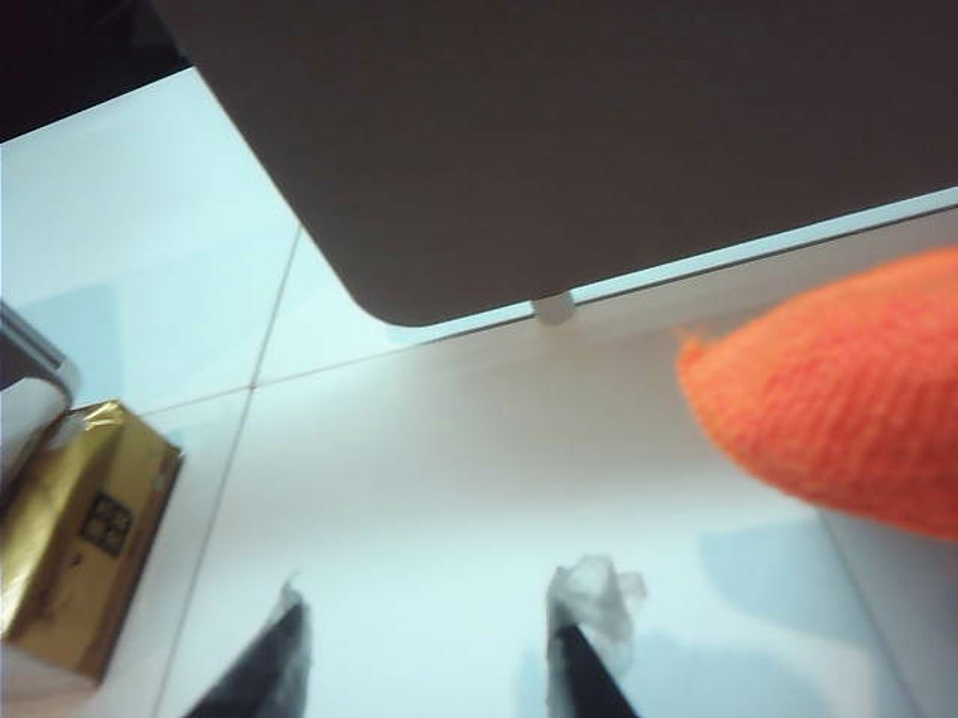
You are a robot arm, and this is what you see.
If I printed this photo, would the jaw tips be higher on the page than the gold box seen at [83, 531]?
No
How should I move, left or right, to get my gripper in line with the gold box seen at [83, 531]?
Left
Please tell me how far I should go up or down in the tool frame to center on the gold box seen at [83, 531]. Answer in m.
Down 0.153 m
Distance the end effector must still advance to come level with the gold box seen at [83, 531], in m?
0.182 m
